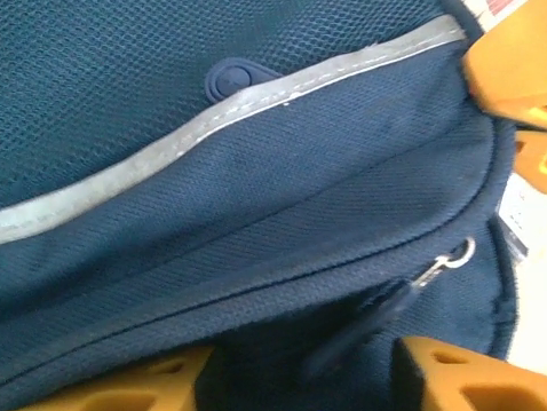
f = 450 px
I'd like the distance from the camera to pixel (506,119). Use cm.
9.2 cm.
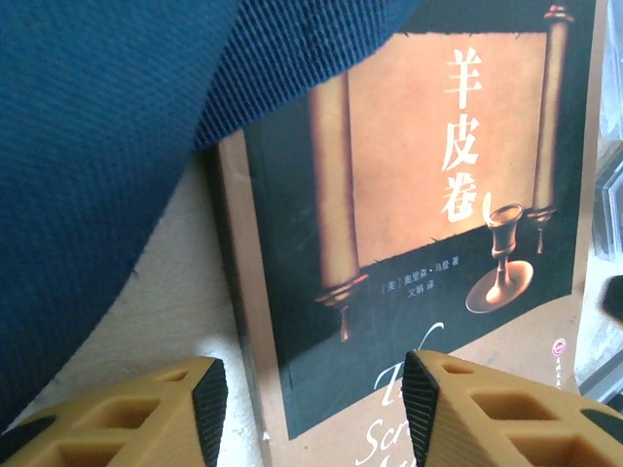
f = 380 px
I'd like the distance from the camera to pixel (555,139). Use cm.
13.6 cm.
